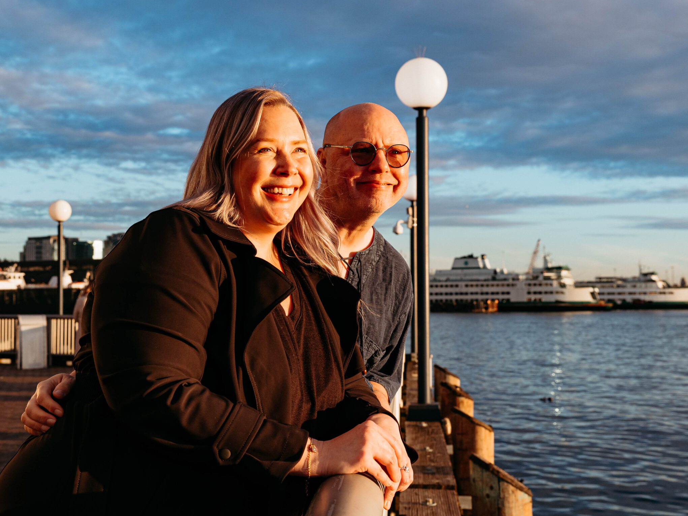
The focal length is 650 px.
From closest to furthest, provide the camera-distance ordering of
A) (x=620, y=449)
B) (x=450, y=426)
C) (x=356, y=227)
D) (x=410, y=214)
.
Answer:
(x=356, y=227), (x=450, y=426), (x=410, y=214), (x=620, y=449)

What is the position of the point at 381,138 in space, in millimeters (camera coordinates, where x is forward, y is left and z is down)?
(3006, -171, -552)

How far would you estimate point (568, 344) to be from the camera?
5287 centimetres

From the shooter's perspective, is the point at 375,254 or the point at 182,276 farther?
the point at 375,254

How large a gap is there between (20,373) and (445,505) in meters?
13.4

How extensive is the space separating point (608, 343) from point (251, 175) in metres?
59.0

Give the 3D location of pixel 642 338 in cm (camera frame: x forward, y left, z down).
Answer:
(6267, -2824, 761)

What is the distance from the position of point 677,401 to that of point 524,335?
40.3 metres

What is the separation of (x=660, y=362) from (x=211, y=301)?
4332 centimetres

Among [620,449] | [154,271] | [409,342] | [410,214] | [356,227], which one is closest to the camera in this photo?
[154,271]

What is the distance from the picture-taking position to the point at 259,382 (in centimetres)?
159

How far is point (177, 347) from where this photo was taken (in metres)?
1.43

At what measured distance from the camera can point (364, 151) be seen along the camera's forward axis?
301cm

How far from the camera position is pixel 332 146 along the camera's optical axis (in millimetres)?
3061

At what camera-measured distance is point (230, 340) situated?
155cm

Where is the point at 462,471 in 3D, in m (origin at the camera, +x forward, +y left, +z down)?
(7.63, -1.38, 2.49)

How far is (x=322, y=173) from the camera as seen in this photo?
95.9 inches

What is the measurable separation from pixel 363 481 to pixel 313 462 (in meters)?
0.16

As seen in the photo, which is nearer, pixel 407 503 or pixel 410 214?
pixel 407 503

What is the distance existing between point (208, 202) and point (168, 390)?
1.89ft

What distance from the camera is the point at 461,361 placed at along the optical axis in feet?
120

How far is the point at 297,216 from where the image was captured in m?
2.14

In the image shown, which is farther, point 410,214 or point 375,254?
point 410,214
